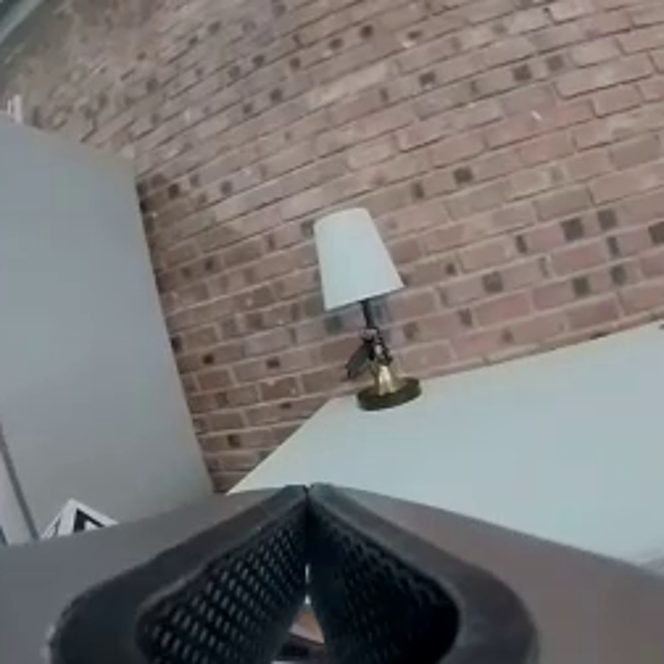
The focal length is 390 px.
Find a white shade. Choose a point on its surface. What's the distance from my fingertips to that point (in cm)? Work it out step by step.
Where the fingertips would meet: pixel (277, 473), depth ≈ 10.7 cm
White shade: pixel (359, 270), depth ≈ 73.9 cm
Forward = object depth − fingertip depth = 73.9 − 10.7 = 63.2 cm
Right of the fingertips ≈ 11.6 cm
Down from the fingertips ≈ -8.6 cm
Total distance = √(forward² + right² + down²) = √(63.2² + 11.6² + (-8.6)²) = 64.8 cm
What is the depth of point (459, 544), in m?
0.071
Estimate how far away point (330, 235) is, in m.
0.767
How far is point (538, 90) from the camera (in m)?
0.743
